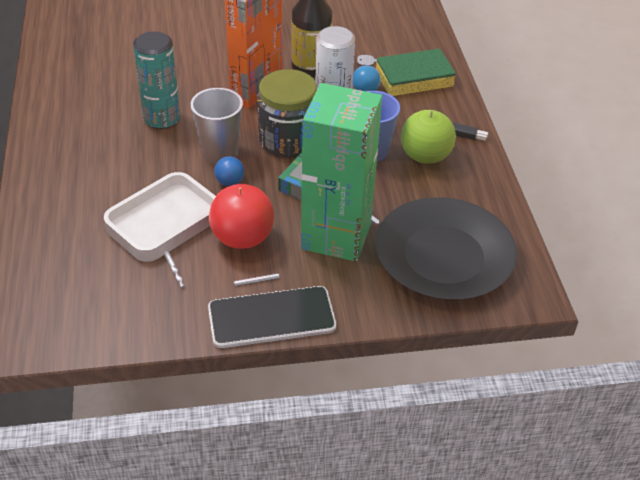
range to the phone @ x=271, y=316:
1.091 m.
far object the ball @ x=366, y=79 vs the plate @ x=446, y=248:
The ball.
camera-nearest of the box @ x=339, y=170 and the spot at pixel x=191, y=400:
The box @ x=339, y=170.
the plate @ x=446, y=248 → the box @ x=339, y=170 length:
0.200 m.
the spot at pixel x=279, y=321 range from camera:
1.086 m.
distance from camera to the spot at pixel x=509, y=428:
0.776 m.
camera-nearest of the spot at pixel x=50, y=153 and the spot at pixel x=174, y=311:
The spot at pixel x=174, y=311.
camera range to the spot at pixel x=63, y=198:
1.233 m.
